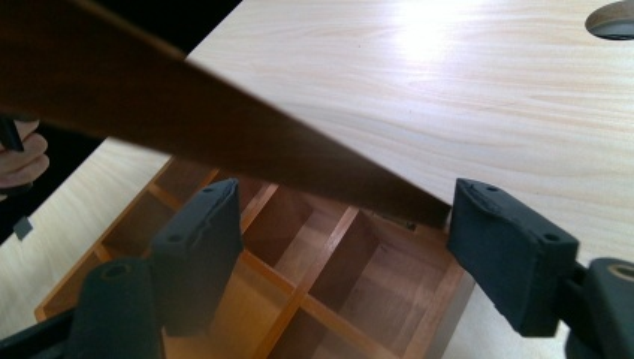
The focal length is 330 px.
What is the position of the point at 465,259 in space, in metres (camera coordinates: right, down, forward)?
(0.043, 0.023, 0.094)

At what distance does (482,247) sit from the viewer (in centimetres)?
8.6

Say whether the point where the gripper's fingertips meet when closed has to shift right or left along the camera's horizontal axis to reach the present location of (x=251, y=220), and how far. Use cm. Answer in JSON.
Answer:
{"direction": "left", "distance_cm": 5.2}

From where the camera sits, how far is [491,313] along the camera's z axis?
0.587 ft

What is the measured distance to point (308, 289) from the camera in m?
0.178

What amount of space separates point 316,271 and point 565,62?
0.250 m

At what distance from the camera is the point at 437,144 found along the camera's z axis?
10.03 inches

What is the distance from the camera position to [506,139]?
234 mm

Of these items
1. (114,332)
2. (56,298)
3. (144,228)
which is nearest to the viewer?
(114,332)

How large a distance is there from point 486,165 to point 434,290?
0.097m

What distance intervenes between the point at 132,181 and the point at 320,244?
11.03 inches

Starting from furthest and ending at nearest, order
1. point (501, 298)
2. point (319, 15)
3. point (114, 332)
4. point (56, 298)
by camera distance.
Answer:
point (319, 15), point (56, 298), point (501, 298), point (114, 332)

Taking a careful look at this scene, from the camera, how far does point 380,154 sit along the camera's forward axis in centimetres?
27.1

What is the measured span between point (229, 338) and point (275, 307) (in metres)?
0.040

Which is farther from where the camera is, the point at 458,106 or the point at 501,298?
the point at 458,106

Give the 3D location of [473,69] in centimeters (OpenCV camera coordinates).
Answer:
(13.8, -9.7, 28.3)

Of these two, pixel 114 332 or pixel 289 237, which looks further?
pixel 289 237

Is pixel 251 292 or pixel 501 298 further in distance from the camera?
pixel 251 292

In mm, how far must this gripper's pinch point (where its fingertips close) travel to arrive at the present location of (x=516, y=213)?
52

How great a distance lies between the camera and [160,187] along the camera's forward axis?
0.284m

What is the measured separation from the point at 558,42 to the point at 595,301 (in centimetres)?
28.6

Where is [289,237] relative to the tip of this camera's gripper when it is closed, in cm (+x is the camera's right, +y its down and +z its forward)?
(-3.0, 3.6, 14.3)

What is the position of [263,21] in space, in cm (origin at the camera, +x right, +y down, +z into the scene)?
(-8.1, -24.9, 50.7)

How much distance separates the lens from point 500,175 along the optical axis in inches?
8.70

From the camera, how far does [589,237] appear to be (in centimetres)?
18.1

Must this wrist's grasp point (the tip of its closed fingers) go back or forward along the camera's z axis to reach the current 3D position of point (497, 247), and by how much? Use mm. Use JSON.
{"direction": "back", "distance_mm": 33}

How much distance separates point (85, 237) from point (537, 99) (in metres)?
0.467
